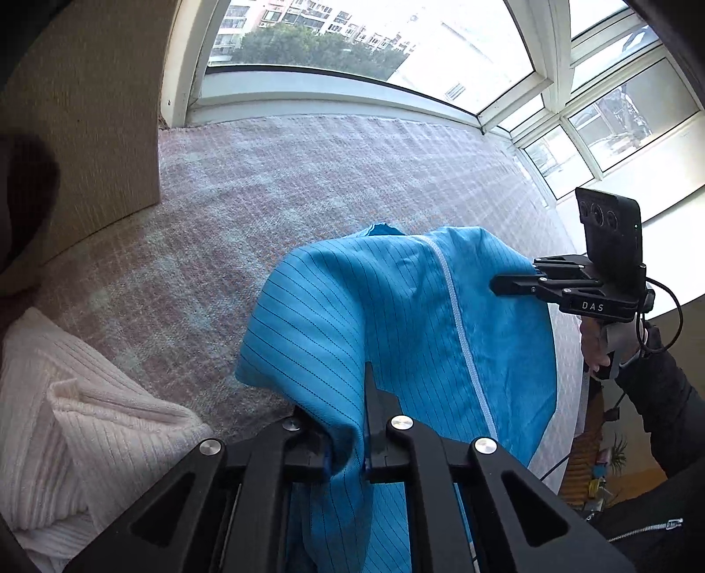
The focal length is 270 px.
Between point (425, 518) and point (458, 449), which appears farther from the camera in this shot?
point (458, 449)

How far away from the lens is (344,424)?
6.6 cm

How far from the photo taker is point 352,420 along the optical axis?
0.221ft

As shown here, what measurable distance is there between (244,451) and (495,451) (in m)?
0.062

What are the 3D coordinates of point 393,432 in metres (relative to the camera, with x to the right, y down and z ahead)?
(0.011, 0.034, 0.063)

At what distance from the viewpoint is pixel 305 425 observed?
68mm

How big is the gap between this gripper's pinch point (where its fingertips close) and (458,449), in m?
0.078

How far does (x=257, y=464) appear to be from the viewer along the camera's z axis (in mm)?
50

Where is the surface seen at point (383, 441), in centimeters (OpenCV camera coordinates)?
(0.9, 3.6, 6.2)

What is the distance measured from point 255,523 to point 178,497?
22 mm

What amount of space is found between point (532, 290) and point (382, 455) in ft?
0.590

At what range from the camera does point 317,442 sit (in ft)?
0.210

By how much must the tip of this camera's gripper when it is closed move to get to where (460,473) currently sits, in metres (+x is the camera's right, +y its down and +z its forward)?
(0.027, 0.008, -0.078)

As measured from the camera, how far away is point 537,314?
0.183 metres

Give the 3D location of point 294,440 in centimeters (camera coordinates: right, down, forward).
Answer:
(-1.4, 3.7, 6.3)

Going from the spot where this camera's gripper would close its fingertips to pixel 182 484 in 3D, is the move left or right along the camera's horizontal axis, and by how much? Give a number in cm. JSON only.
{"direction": "left", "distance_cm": 3.8}

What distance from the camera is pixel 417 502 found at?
40 mm

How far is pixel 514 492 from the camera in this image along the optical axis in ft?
0.135

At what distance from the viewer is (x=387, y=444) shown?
0.202ft

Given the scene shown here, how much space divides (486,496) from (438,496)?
1.1 centimetres

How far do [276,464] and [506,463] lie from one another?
2.08 inches
